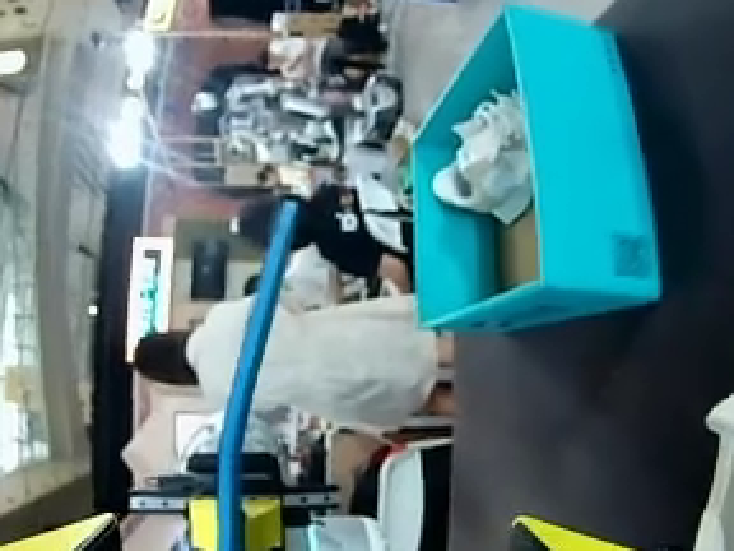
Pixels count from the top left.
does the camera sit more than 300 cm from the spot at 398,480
no

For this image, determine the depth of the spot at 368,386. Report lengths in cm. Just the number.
160.9

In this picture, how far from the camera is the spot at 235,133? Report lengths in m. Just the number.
4.988

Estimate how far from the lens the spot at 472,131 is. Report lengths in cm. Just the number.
66.4

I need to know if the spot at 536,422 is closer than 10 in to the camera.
no

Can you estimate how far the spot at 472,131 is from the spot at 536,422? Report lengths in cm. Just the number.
39.2

